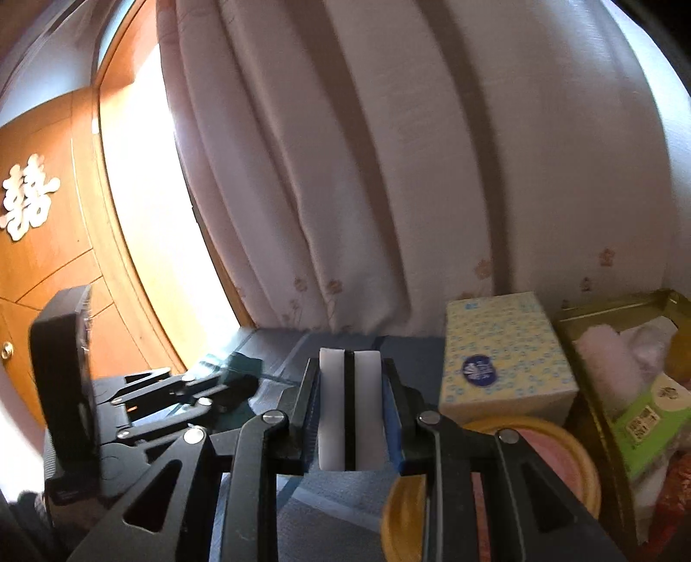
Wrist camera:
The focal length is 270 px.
What's the range from the camera to the curtain at pixel [388, 172]? I need it in inches.
About 8.2 inches
I'd like the distance from the camera to the white sponge block at pixel [350, 407]. I need it in inches.
About 3.9 inches
Determine the distance from point [525, 196] to the curtain at pixel [388, 172]. I need it in inches.
About 4.7 inches
